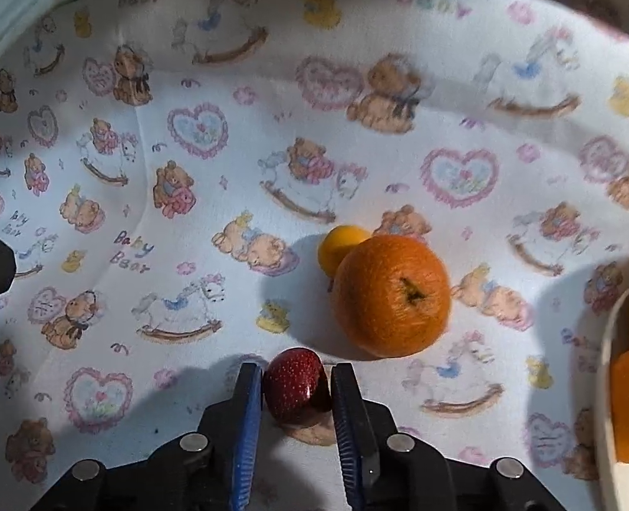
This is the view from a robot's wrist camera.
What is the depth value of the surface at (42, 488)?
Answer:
0.095m
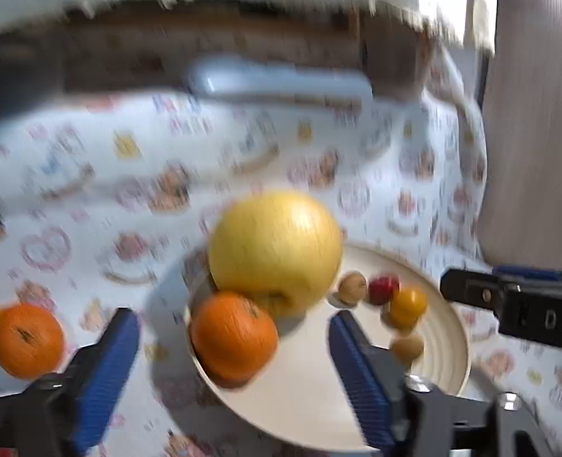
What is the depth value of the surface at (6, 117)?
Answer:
0.151m
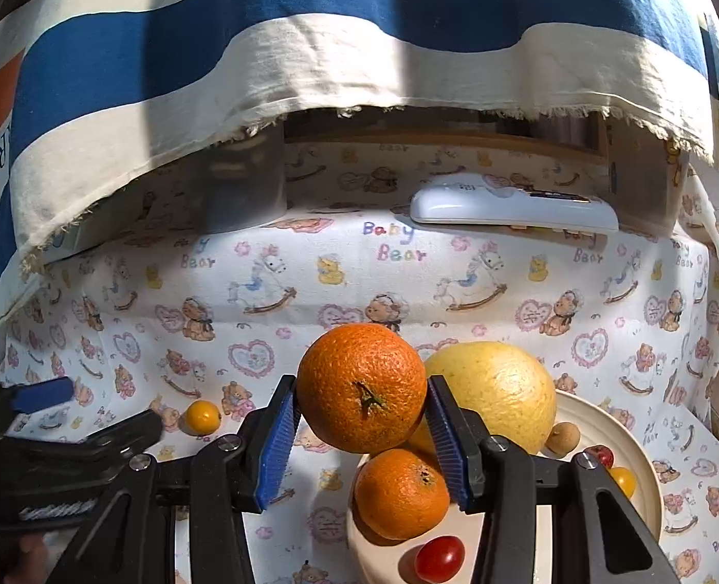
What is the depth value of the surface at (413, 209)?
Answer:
0.180m
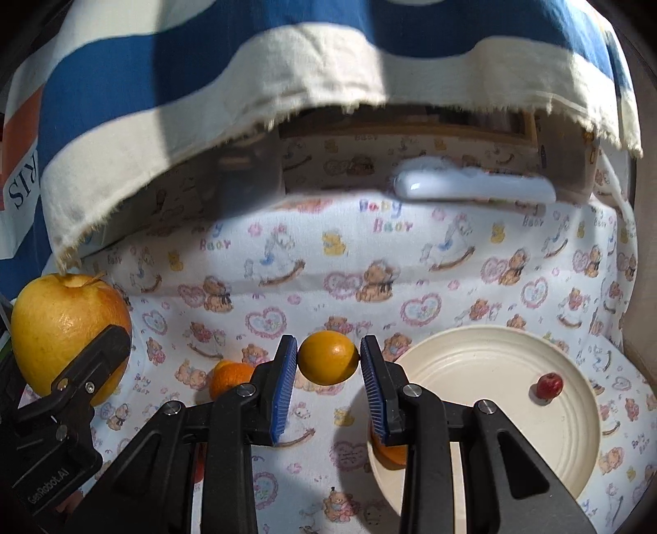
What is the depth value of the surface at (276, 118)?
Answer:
0.095m
